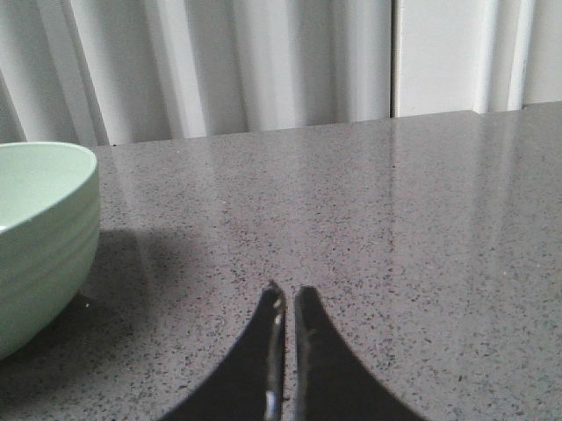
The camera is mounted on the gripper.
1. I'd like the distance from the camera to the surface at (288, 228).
Depth: 37.0 cm.
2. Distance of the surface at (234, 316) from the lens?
I'd say 27.4 cm.
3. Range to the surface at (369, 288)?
It's about 28.6 cm away.
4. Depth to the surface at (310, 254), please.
Close to 32.9 cm.
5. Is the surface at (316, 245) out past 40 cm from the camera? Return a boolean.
false
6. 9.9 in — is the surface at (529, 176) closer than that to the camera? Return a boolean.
false
